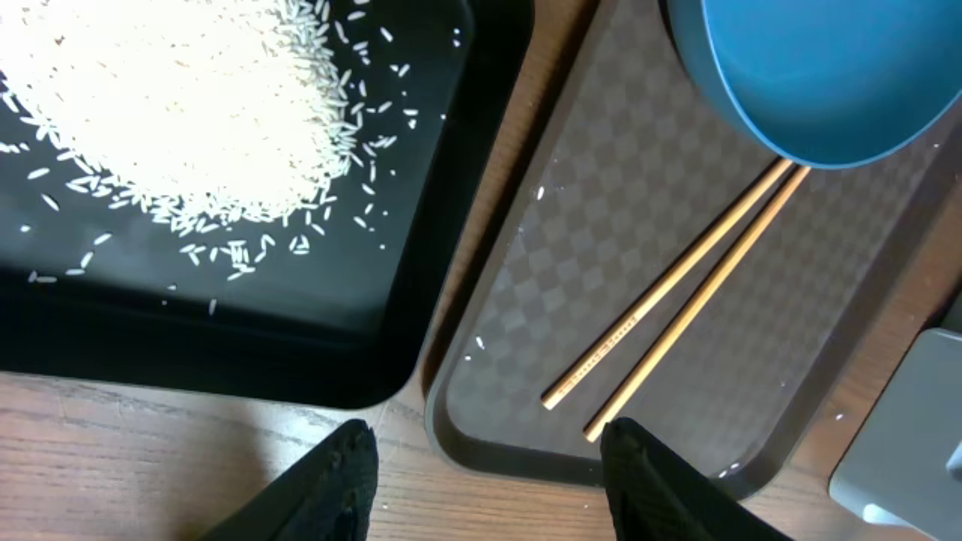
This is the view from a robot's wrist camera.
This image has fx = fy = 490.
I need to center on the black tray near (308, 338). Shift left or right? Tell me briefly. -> left
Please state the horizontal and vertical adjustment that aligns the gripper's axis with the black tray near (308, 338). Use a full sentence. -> The gripper should go 8.2 cm to the left and 5.8 cm down.
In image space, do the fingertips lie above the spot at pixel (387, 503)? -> Yes.
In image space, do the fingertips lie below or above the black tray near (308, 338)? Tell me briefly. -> The fingertips appear below the black tray near (308, 338) in the picture.
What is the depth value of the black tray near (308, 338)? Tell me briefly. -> 23.0 cm, roughly.
